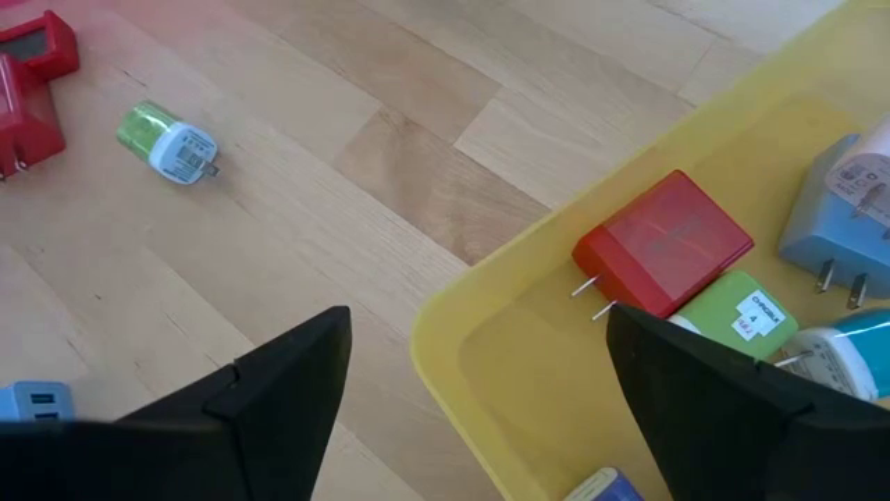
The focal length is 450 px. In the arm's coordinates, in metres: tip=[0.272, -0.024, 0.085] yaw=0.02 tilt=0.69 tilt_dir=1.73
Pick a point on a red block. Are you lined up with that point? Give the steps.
Red block: pixel (665, 244)
Going straight down, the gripper lands at: (494, 363)
Error right in the image: about 0.071 m
Error up in the image: about 0.045 m
Image right, in the arm's axes = (cos(yaw), sin(yaw)) = (cos(0.02), sin(0.02)) = (1.000, 0.020)
Image up, in the arm's axes = (-sin(yaw), cos(yaw)) = (-0.020, 1.000)
Move = error right * image right + error up * image up = 0.071 * (1.000, 0.020) + 0.045 * (-0.020, 1.000) = (0.070, 0.046) m
Target = tip + move = (0.272, -0.024) + (0.070, 0.046) = (0.342, 0.022) m
Distance to move = sqrt(0.070^2 + 0.046^2) = 0.084 m
Lined up (within 0.02 m)? 0.084 >= 0.02, so no
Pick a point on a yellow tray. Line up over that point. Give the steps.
Yellow tray: pixel (508, 345)
Going straight down, the gripper lands at: (494, 363)
Error right in the image: about 0.006 m
Error up in the image: about 0.008 m
Image right, in the arm's axes = (cos(yaw), sin(yaw)) = (cos(0.02), sin(0.02)) = (1.000, 0.020)
Image up, in the arm's axes = (-sin(yaw), cos(yaw)) = (-0.020, 1.000)
Move = error right * image right + error up * image up = 0.006 * (1.000, 0.020) + 0.008 * (-0.020, 1.000) = (0.006, 0.008) m
Target = tip + move = (0.272, -0.024) + (0.006, 0.008) = (0.278, -0.016) m
Distance to move = sqrt(0.006^2 + 0.008^2) = 0.010 m
Lined up before moving (within 0.02 m)? 0.010 < 0.02, so yes
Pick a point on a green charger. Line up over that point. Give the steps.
Green charger: pixel (733, 313)
Going straight down, the gripper lands at: (494, 363)
Error right in the image: about 0.090 m
Error up in the image: about 0.015 m
Image right, in the arm's axes = (cos(yaw), sin(yaw)) = (cos(0.02), sin(0.02)) = (1.000, 0.020)
Image up, in the arm's axes = (-sin(yaw), cos(yaw)) = (-0.020, 1.000)
Move = error right * image right + error up * image up = 0.090 * (1.000, 0.020) + 0.015 * (-0.020, 1.000) = (0.090, 0.017) m
Target = tip + move = (0.272, -0.024) + (0.090, 0.017) = (0.362, -0.007) m
Distance to move = sqrt(0.090^2 + 0.017^2) = 0.092 m
Lined up before moving (within 0.02 m)? 0.092 >= 0.02, so no
